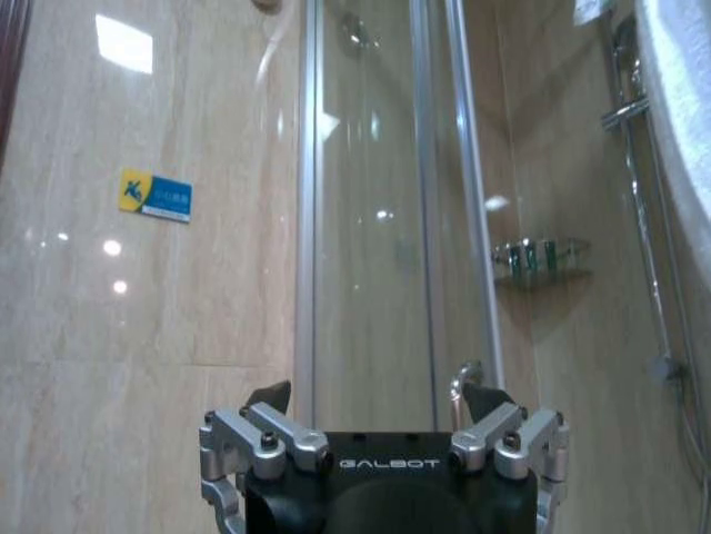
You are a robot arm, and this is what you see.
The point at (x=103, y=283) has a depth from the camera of 62 centimetres.
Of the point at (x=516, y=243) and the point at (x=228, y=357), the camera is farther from the point at (x=516, y=243).
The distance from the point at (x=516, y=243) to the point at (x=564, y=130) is 33 centimetres.
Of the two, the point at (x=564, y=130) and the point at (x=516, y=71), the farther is the point at (x=516, y=71).
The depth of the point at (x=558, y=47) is 125 centimetres.
